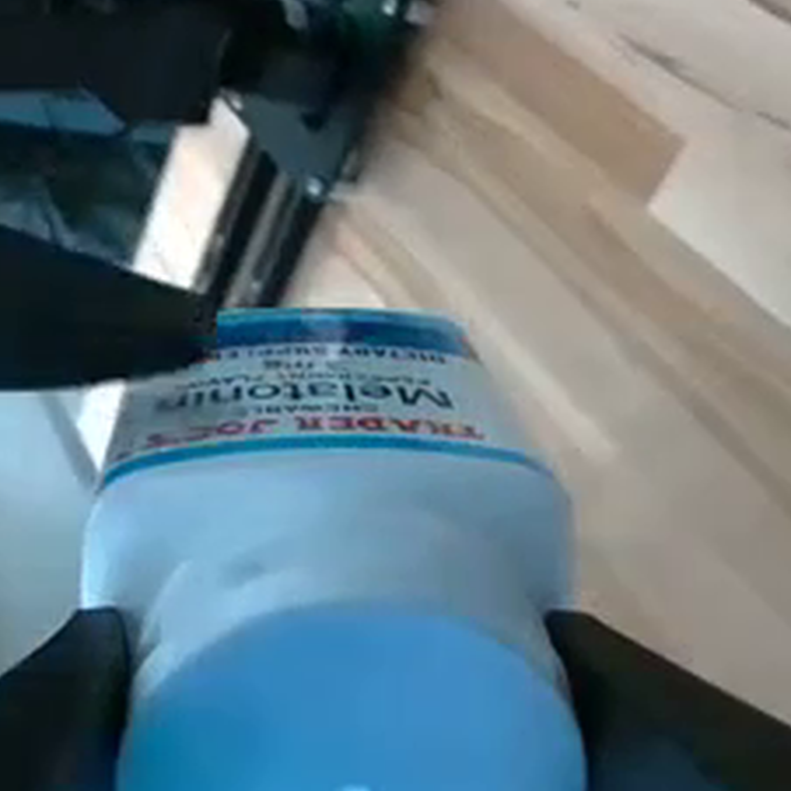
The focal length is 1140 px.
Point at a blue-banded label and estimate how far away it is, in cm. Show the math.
Pixel: (334, 404)
Endpoints: (127, 398), (488, 384)
Size in pixels = √((488 − 127)² + (398 − 384)²) = 361 px
True size ≈ 4.0 cm
Depth = focal length × true size / size in pixels = 1140 × 4.0 / 361 = 12.6 cm
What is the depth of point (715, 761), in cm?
7.5
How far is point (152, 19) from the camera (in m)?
0.548
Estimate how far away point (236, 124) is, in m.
0.744
